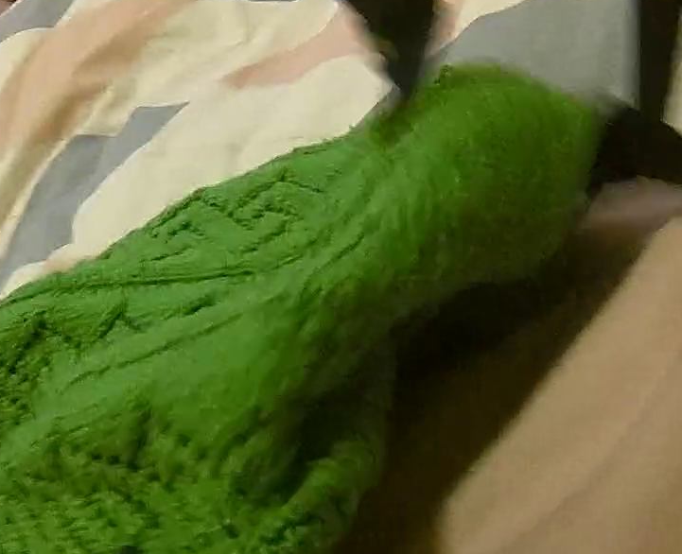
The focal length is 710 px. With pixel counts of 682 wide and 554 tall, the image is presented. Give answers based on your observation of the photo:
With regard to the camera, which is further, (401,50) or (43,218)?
(43,218)

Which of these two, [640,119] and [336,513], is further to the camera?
[640,119]

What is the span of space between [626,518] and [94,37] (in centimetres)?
50.4

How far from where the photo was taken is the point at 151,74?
49.0cm

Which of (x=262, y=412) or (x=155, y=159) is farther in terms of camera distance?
(x=155, y=159)

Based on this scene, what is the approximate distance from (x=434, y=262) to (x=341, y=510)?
0.060 meters

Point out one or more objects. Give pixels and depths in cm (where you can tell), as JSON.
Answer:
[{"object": "green knitted sweater", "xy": [210, 358]}, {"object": "checked bedspread", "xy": [134, 37], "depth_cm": 50.5}]

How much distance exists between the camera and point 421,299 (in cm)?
16.3

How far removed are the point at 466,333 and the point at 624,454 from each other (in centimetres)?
6.3

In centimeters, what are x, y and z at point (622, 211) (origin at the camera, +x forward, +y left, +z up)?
(20.0, -8.5, 2.2)

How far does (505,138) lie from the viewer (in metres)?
0.170

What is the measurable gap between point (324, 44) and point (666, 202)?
0.258 metres

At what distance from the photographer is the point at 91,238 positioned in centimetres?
39.6

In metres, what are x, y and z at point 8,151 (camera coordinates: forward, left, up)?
(0.526, 0.265, 0.111)

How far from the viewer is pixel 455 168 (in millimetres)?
167

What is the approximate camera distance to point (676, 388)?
0.158 metres

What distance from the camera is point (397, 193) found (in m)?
0.168

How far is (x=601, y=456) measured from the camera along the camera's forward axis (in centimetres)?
15.8
